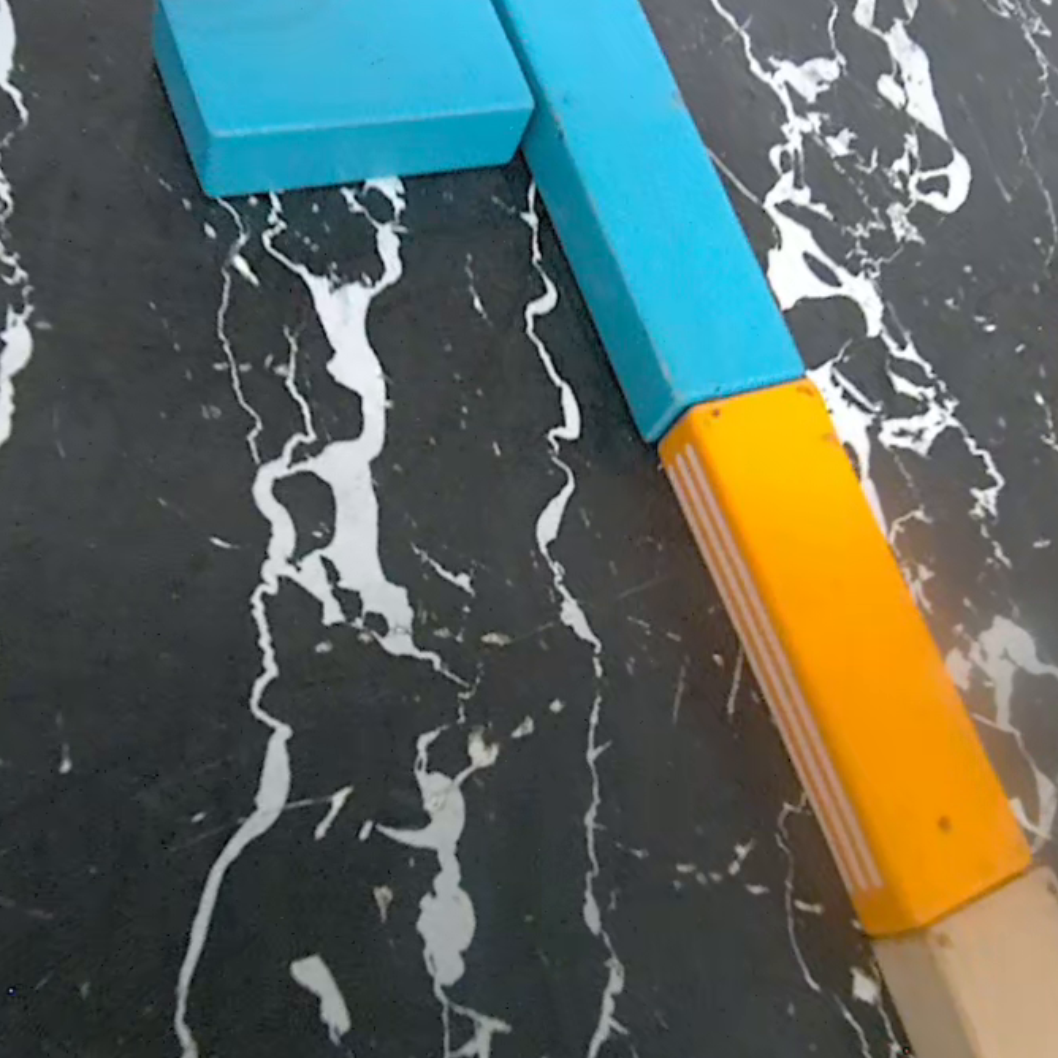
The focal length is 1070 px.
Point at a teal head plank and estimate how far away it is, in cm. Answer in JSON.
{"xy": [620, 162], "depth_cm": 19.2}
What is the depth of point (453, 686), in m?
0.17
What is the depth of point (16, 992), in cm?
13.5
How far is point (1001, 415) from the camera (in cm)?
22.6
